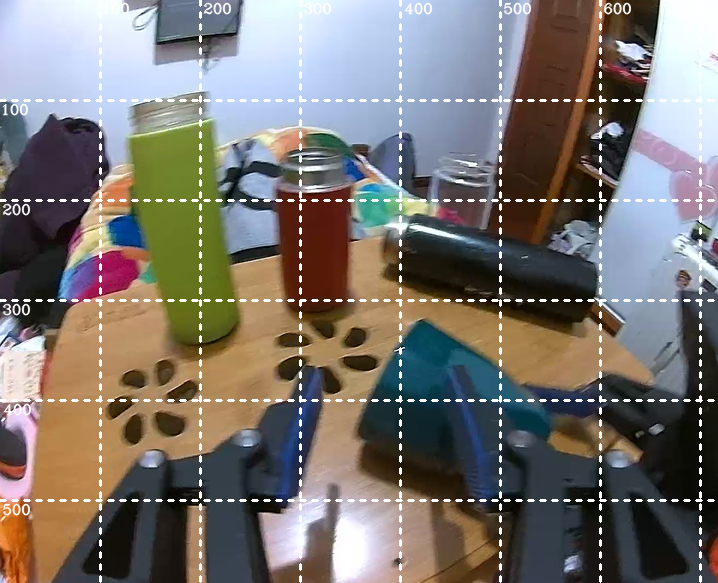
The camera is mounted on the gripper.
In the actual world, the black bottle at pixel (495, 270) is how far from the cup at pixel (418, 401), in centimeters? 18.4
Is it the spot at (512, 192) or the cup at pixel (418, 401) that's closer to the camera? cup at pixel (418, 401)
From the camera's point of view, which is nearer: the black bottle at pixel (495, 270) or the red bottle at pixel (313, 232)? red bottle
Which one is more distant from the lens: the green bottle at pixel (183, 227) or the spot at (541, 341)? spot at (541, 341)
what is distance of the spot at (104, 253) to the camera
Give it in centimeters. 47.7
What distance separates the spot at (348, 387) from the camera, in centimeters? 22.2
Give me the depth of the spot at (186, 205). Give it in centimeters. 18.8
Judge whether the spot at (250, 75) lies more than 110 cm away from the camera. yes
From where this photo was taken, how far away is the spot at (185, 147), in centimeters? 16.8
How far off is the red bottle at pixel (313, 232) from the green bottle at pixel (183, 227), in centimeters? 9.3
